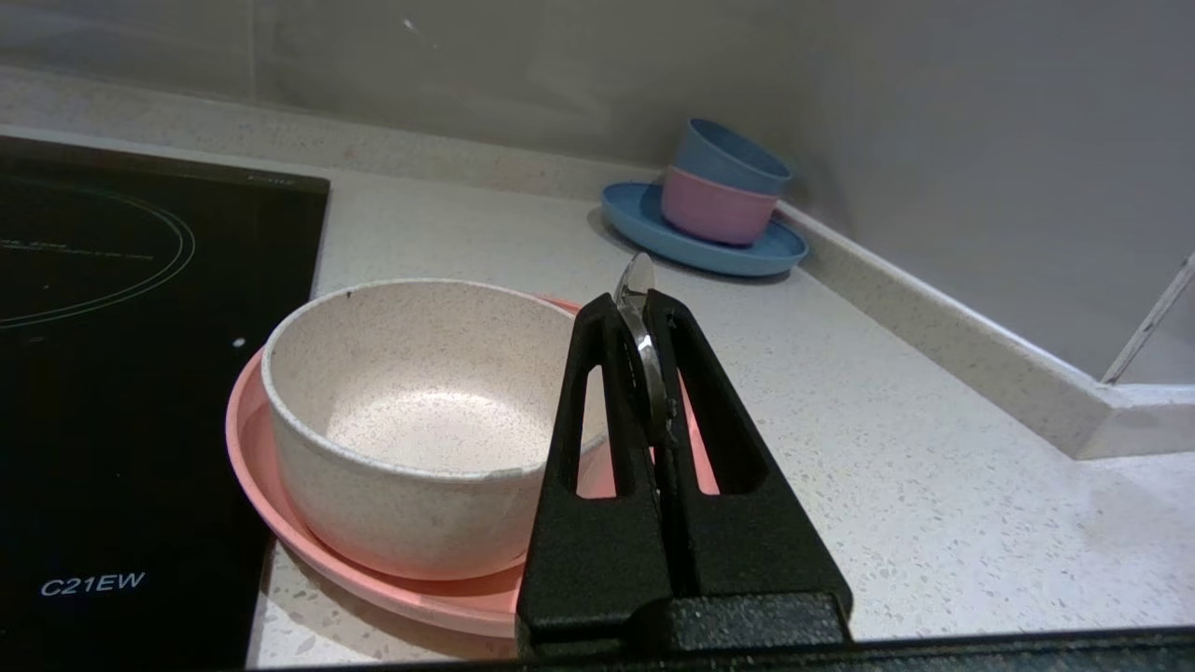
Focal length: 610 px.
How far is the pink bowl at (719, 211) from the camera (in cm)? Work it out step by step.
Real size ~ 10.9 cm
Edges: (662, 195), (767, 225)
Size in pixels = sqrt((767 - 662)**2 + (225 - 195)**2) = 109 px
Distance from the camera = focal length * real size / size in pixels = 610 * 10.9 / 109 = 61.0 cm
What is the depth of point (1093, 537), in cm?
30.3
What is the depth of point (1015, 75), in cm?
43.7
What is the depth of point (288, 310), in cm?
31.5
